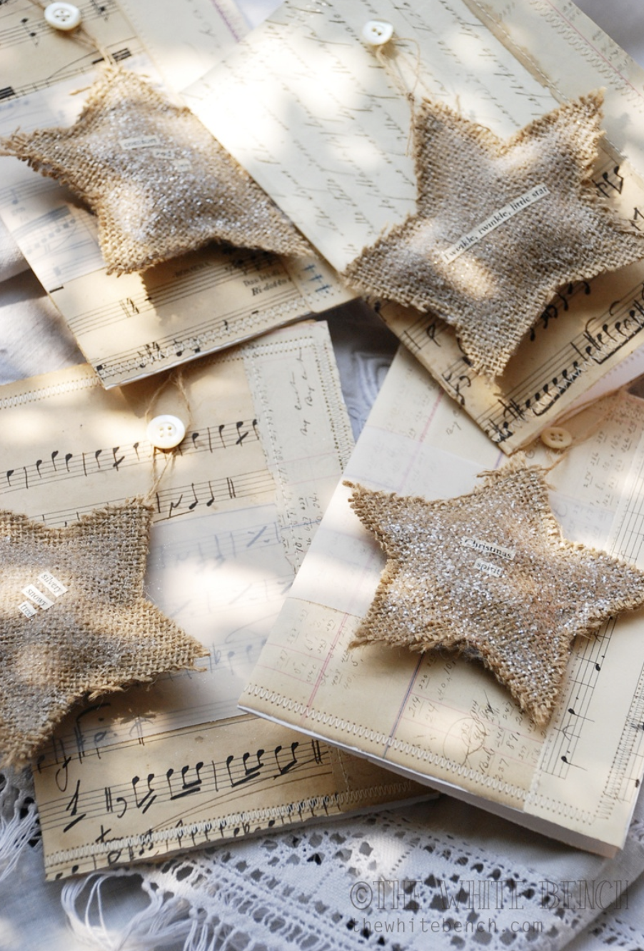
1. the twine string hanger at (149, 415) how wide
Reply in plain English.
In reality, the twine string hanger at (149, 415) is 0.6 inches wide.
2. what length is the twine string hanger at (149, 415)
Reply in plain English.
Judging from the image, the twine string hanger at (149, 415) is about 1.8 inches long.
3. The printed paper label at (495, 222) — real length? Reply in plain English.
At full length, the printed paper label at (495, 222) measures close to 1.6 inches.
